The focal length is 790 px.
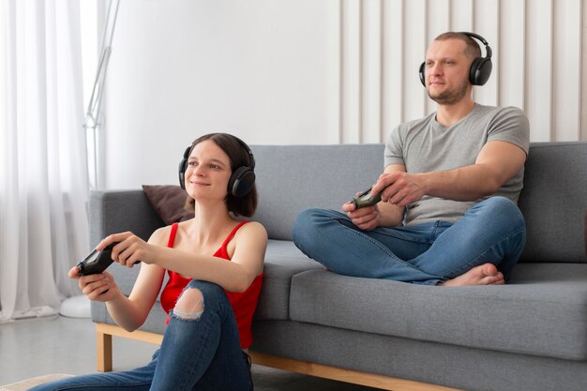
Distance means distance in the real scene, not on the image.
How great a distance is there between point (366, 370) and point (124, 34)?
2814 millimetres

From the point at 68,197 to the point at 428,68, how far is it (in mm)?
2246

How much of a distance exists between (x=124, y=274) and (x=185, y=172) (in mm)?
610

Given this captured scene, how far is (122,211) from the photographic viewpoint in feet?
9.09

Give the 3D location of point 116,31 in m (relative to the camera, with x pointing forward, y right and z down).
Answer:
(4.29, -0.96, -0.89)

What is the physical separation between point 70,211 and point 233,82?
108 centimetres

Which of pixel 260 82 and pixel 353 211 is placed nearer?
pixel 353 211

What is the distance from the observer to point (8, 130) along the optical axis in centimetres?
369

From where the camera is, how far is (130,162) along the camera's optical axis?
14.0ft

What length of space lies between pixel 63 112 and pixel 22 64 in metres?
0.33

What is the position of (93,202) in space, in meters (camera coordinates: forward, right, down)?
(2.73, -0.69, 0.02)

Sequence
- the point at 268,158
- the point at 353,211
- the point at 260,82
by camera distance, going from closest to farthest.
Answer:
1. the point at 353,211
2. the point at 268,158
3. the point at 260,82

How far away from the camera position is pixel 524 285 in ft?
6.03

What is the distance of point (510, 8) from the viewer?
2805 mm

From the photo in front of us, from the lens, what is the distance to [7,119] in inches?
145

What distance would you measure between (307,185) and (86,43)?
193 centimetres

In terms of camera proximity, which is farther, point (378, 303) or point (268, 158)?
point (268, 158)

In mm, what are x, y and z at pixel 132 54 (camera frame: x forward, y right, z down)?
(4219, -862, -754)

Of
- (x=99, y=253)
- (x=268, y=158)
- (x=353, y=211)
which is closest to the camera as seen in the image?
(x=99, y=253)

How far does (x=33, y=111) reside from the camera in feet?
12.5

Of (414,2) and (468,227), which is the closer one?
(468,227)

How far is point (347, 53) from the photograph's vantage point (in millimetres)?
3252

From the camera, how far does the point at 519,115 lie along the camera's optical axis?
90.5 inches
